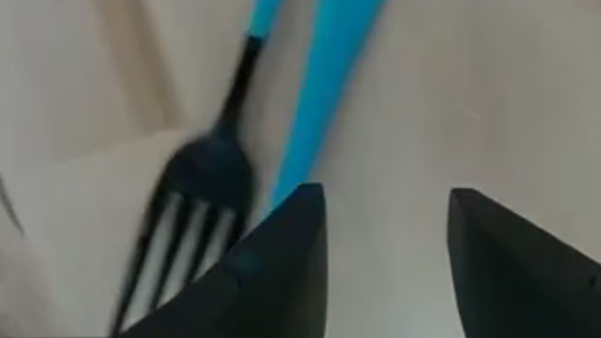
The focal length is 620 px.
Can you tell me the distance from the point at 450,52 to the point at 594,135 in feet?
0.13

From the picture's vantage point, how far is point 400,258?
0.496ft

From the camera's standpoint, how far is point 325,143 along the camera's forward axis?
0.466 feet

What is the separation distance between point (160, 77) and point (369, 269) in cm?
6.6

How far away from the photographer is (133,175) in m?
0.14

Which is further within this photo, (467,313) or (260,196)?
(260,196)

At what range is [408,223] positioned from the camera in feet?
0.49

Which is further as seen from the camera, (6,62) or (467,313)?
(6,62)

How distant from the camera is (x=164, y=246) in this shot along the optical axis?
0.489 ft

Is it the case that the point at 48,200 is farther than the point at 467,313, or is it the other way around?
the point at 48,200

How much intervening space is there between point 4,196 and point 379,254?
87 mm

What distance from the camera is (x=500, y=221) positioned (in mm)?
89

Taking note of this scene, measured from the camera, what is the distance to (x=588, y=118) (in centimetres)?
14.1

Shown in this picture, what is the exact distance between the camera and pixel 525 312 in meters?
0.07

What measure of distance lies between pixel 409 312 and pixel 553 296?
0.09m

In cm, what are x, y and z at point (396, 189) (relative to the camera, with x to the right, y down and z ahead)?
(2.3, 0.5, 14.6)

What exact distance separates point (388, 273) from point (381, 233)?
1.1 cm

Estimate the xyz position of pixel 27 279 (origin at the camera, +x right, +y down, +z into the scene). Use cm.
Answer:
(-6.3, 2.5, 15.1)

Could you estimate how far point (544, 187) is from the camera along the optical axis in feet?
0.48

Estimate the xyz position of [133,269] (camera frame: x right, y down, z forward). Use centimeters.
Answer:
(-3.9, 2.3, 15.1)
